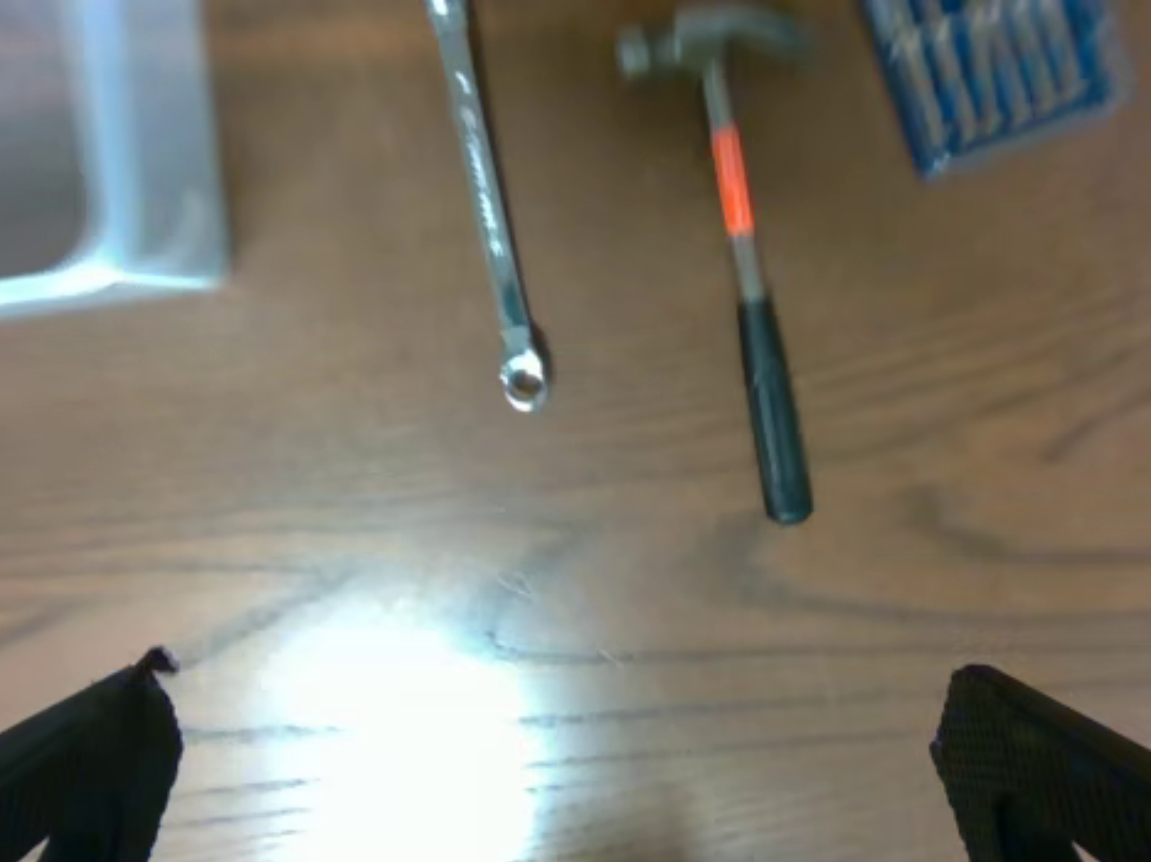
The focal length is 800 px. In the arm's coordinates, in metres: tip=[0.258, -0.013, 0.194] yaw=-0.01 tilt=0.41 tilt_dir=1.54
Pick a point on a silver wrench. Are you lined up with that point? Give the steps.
Silver wrench: pixel (504, 257)
Spot straight below the gripper: (548, 522)
Offset right in the picture ~ -0.016 m
Offset up in the picture ~ 0.096 m
Picture right, in the arm's axes = (cos(yaw), sin(yaw)) = (cos(-0.01), sin(-0.01)) = (1.000, -0.010)
Picture up, in the arm's axes = (-sin(yaw), cos(yaw)) = (0.010, 1.000)
Move = offset right * picture right + offset up * picture up = -0.016 * (1.000, -0.010) + 0.096 * (0.010, 1.000) = (-0.015, 0.096) m
Goal = tip + move = (0.258, -0.013) + (-0.015, 0.096) = (0.243, 0.083) m
Distance to move = sqrt((-0.015)**2 + 0.096**2) = 0.097 m
Lined up (within 0.02 m)? 0.097 >= 0.02, so no
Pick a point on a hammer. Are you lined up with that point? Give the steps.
Hammer: pixel (686, 50)
Spot straight below the gripper: (548, 522)
Offset right in the picture ~ 0.046 m
Offset up in the picture ~ 0.164 m
Picture right, in the arm's axes = (cos(yaw), sin(yaw)) = (cos(-0.01), sin(-0.01)) = (1.000, -0.010)
Picture up, in the arm's axes = (-sin(yaw), cos(yaw)) = (0.010, 1.000)
Move = offset right * picture right + offset up * picture up = 0.046 * (1.000, -0.010) + 0.164 * (0.010, 1.000) = (0.048, 0.164) m
Goal = tip + move = (0.258, -0.013) + (0.048, 0.164) = (0.306, 0.151) m
Distance to move = sqrt(0.048**2 + 0.164**2) = 0.171 m
Lined up (within 0.02 m)? 0.171 >= 0.02, so no
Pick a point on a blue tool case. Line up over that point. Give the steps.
Blue tool case: pixel (1009, 70)
Spot straight below the gripper: (548, 522)
Offset right in the picture ~ 0.159 m
Offset up in the picture ~ 0.161 m
Picture right, in the arm's axes = (cos(yaw), sin(yaw)) = (cos(-0.01), sin(-0.01)) = (1.000, -0.010)
Picture up, in the arm's axes = (-sin(yaw), cos(yaw)) = (0.010, 1.000)
Move = offset right * picture right + offset up * picture up = 0.159 * (1.000, -0.010) + 0.161 * (0.010, 1.000) = (0.161, 0.159) m
Goal = tip + move = (0.258, -0.013) + (0.161, 0.159) = (0.419, 0.146) m
Distance to move = sqrt(0.161**2 + 0.159**2) = 0.226 m
Already lined up (within 0.02 m)? 0.226 >= 0.02, so no
